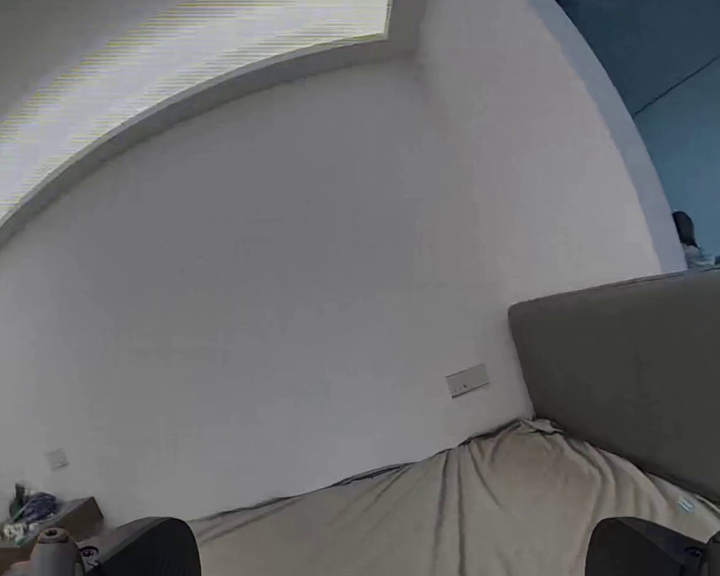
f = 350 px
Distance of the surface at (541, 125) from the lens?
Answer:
Approximately 2.9 ft.
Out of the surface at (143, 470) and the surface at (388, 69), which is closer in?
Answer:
That's the surface at (143, 470).
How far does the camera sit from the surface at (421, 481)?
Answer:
3.6 ft.
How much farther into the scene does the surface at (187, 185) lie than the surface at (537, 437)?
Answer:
I'd say 1.3 ft.
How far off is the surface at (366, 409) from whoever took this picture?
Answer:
It's roughly 4.4 ft from the lens.
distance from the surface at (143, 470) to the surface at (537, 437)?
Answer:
About 5.8 ft.
